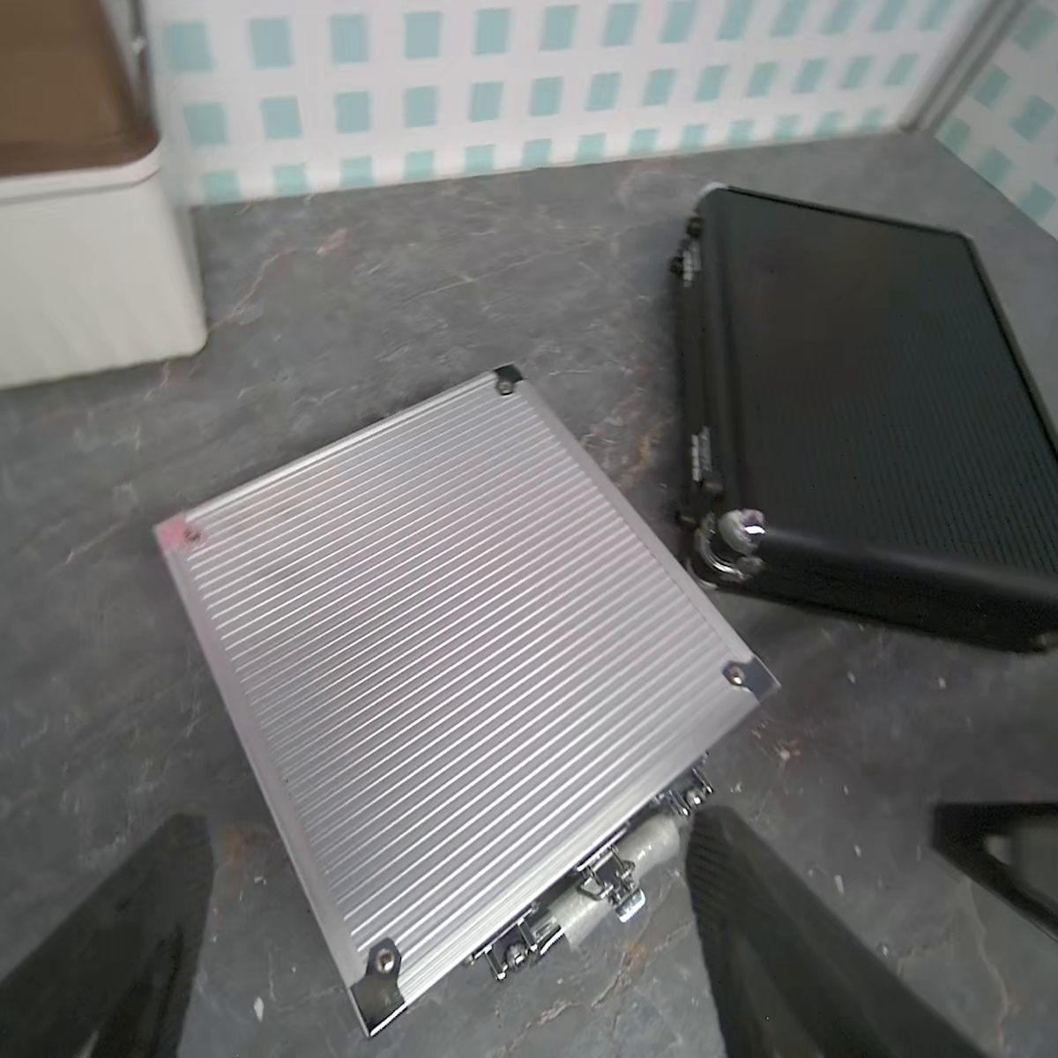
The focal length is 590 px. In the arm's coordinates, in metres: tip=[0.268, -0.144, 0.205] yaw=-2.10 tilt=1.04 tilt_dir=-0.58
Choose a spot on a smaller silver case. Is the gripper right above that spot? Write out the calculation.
Smaller silver case: pixel (443, 623)
Spot straight below the gripper: (416, 885)
Gap right in the picture ≈ 0.011 m
Gap up in the picture ≈ 0.090 m
Picture right, in the arm's axes = (cos(yaw), sin(yaw)) = (cos(-2.10), sin(-2.10)) = (-0.505, -0.863)
Picture up, in the arm's axes = (-sin(yaw), cos(yaw)) = (0.863, -0.505)
Move = gap right × picture right + gap up × picture up = 0.011 × (-0.505, -0.863) + 0.090 × (0.863, -0.505) = (0.072, -0.055) m
Goal = tip + move = (0.268, -0.144) + (0.072, -0.055) = (0.340, -0.199) m
Length of the move = √(0.072² + (-0.055)²) = 0.091 m
Lined up (within 0.02 m)? 0.091 ≥ 0.02, so no
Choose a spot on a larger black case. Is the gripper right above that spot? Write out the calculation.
Larger black case: pixel (875, 403)
Spot straight below the gripper: (416, 885)
Gap right in the picture ≈ 0.260 m
Gap up in the picture ≈ 0.223 m
Picture right, in the arm's axes = (cos(yaw), sin(yaw)) = (cos(-2.10), sin(-2.10)) = (-0.505, -0.863)
Picture up, in the arm's axes = (-sin(yaw), cos(yaw)) = (0.863, -0.505)
Move = gap right × picture right + gap up × picture up = 0.260 × (-0.505, -0.863) + 0.223 × (0.863, -0.505) = (0.061, -0.337) m
Goal = tip + move = (0.268, -0.144) + (0.061, -0.337) = (0.329, -0.481) m
Length of the move = √(0.061² + (-0.337)²) = 0.342 m
Lined up (within 0.02 m)? 0.342 ≥ 0.02, so no
